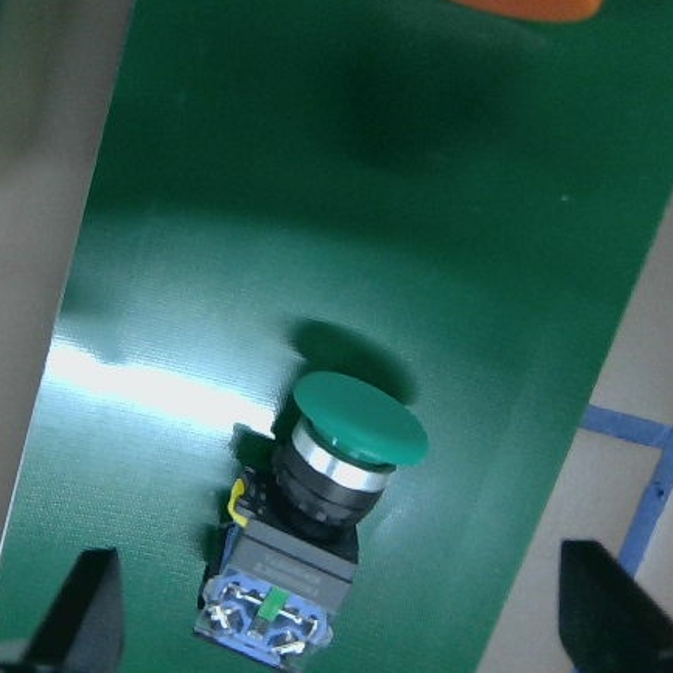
**Question:** How far is the green-capped button from where the picture was taken? Round it. Don't use digits.
**Answer:** eighteen centimetres

